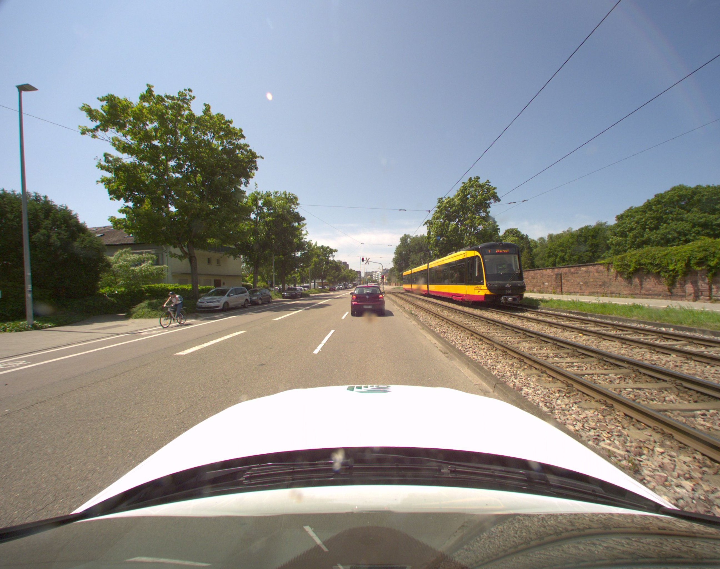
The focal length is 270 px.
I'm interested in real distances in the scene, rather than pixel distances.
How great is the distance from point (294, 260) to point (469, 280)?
92.9 feet

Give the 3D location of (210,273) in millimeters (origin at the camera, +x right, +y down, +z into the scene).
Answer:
(-19471, -1128, 33963)

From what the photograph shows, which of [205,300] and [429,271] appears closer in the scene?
[205,300]

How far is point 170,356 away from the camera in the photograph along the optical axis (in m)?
5.88

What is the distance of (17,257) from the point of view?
12.7 m

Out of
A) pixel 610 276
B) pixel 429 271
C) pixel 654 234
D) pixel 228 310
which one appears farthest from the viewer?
pixel 654 234

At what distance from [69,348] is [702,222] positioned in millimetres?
75065

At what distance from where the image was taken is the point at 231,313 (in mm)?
17419

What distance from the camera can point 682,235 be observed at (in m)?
45.0

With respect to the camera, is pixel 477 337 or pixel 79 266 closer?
pixel 477 337

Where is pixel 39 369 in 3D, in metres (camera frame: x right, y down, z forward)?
(-6.42, 1.69, 5.32)

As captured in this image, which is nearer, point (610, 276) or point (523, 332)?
point (523, 332)

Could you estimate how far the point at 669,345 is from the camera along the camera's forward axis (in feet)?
19.9

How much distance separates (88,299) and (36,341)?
316 inches

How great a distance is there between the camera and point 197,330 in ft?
32.4

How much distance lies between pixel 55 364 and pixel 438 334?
29.4 ft

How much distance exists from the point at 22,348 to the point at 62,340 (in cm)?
102

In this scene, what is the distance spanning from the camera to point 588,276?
58.1 ft

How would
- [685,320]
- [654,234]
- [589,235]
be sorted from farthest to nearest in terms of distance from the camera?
[589,235] → [654,234] → [685,320]

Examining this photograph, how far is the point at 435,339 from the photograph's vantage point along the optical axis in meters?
7.33

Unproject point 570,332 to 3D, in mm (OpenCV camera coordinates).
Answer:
(5864, 1395, 7708)

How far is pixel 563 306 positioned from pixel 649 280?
19.6ft

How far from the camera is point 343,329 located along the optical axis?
28.7 feet
